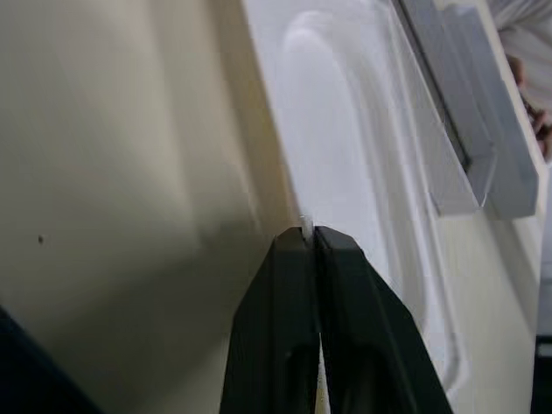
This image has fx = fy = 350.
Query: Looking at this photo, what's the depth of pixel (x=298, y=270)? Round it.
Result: Pixel (x=298, y=270) lies at roughly 3 inches from the camera.
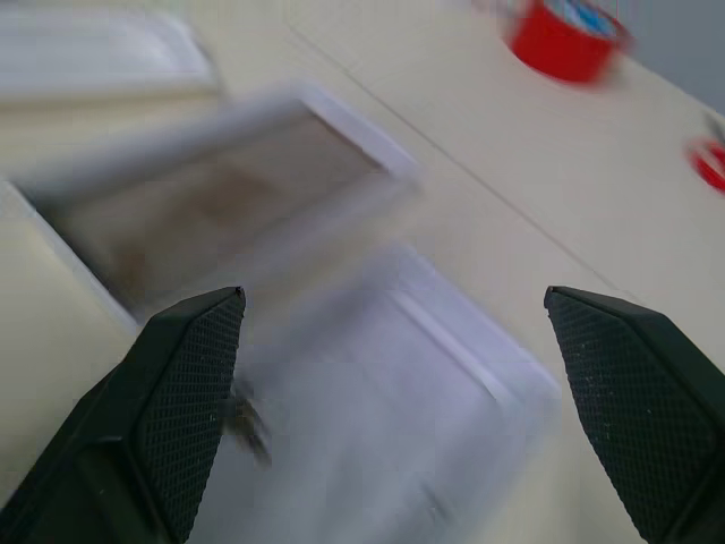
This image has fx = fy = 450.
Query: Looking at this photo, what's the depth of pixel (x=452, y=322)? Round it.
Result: Pixel (x=452, y=322) lies at roughly 9 inches from the camera.
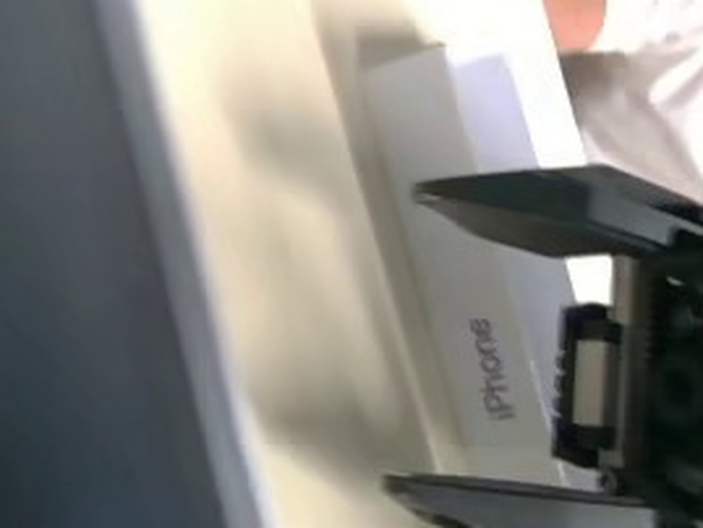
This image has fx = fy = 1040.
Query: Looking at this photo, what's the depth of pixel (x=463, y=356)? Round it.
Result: Pixel (x=463, y=356) lies at roughly 13 inches from the camera.
